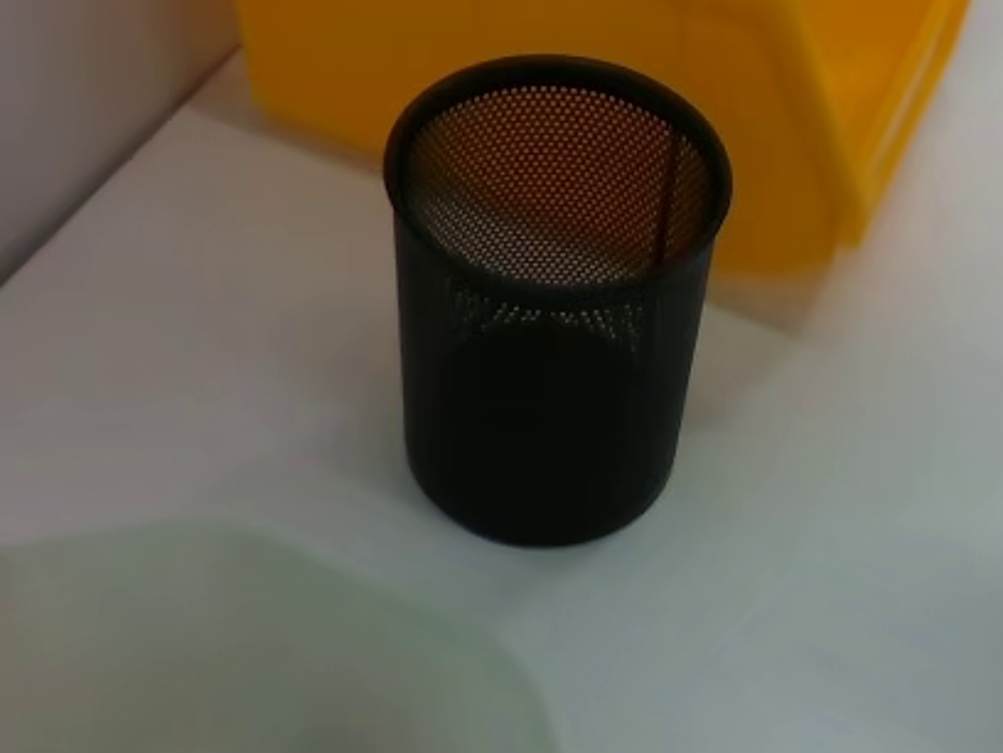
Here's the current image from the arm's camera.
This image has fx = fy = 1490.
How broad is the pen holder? Close to 7.6cm.
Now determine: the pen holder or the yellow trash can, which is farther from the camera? The yellow trash can is deeper.
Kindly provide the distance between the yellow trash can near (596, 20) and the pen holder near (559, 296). Close to 11.8cm.
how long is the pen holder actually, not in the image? 12.8cm.
